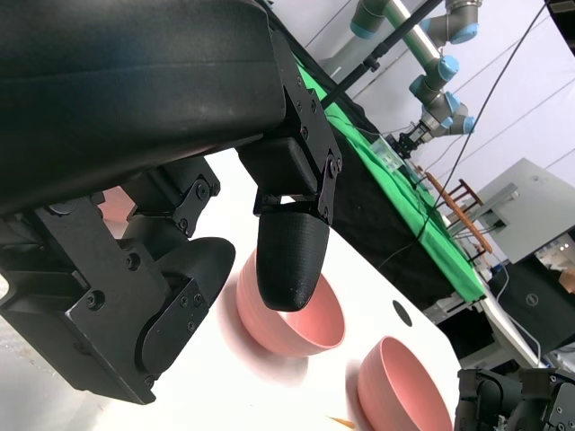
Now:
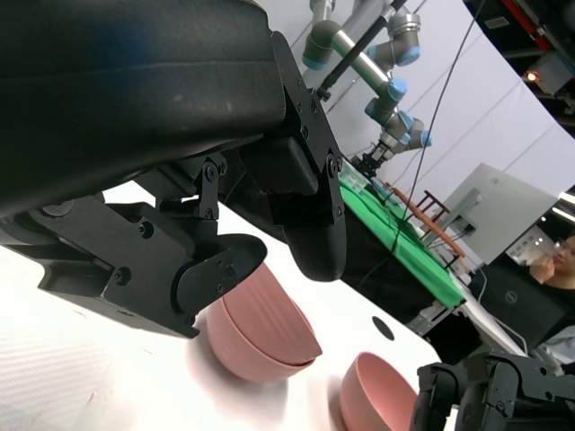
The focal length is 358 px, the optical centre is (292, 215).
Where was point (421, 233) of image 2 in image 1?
[447, 223]
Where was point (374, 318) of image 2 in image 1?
[394, 301]
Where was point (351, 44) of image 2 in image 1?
[406, 14]
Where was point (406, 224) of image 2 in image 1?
[435, 211]
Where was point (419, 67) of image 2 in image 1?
[474, 46]
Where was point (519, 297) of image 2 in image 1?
[541, 301]
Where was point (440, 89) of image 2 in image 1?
[492, 73]
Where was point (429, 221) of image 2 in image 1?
[459, 211]
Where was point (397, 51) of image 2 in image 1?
[452, 27]
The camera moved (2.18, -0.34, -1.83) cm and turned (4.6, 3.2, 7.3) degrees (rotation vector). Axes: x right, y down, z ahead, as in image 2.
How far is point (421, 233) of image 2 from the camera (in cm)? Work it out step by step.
Same point in image 1: (447, 223)
Lens distortion: small
Corrected for the turn = (447, 223) rotated by (-4.6, -3.2, -7.3) degrees = (426, 233)
Disparity in x = 426 − 421 = 5 px, too small to triangulate
Depth ≈ 152.4 cm
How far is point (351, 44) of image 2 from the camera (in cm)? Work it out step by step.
Same point in image 1: (406, 14)
Lens distortion: small
Corrected for the turn = (406, 14) rotated by (-4.6, -3.2, -7.3) degrees = (357, 42)
Disparity in x = 357 − 351 = 6 px, too small to triangulate
Depth ≈ 143.2 cm
